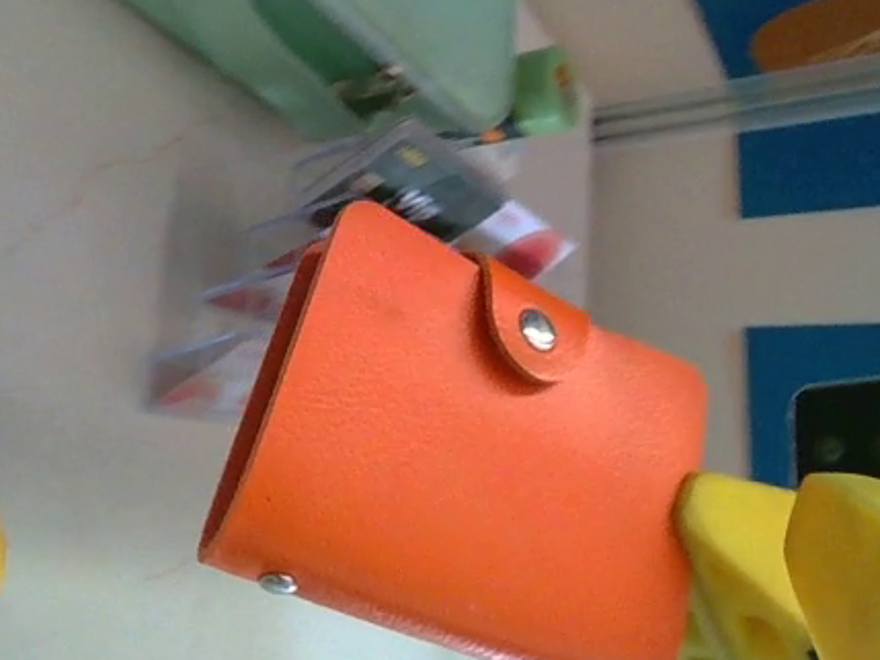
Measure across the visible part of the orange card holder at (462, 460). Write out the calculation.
True size ≈ 7.5 cm
Edge pixels: (424, 638), (545, 292)
Apparent size = √((545 - 424)² + (638 - 292)²) = 367 px
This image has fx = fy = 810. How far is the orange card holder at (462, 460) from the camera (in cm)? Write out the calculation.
Distance from the camera = focal length × true size / apparent size = 810 × 7.5 / 367 = 16.6 cm
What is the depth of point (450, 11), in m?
0.40
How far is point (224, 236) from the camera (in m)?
0.37
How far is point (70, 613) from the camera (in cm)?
28.7
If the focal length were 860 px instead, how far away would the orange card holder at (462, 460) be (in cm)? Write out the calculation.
Distance from the camera = focal length × true size / apparent size = 860 × 7.5 / 367 = 17.6 cm
